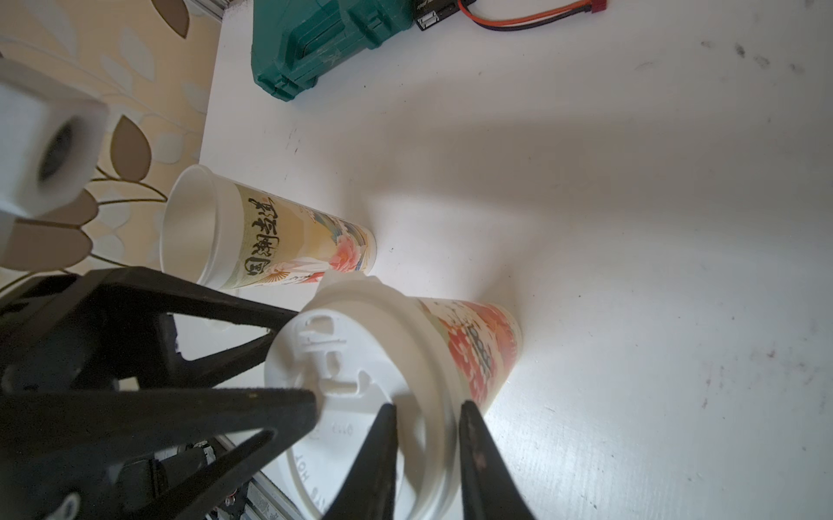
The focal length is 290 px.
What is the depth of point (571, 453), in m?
0.224
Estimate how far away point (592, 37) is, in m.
0.243
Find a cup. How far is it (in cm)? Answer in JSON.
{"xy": [241, 237], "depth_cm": 20.0}
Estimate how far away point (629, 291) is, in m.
0.215
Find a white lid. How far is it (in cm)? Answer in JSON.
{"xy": [360, 349], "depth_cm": 10.9}
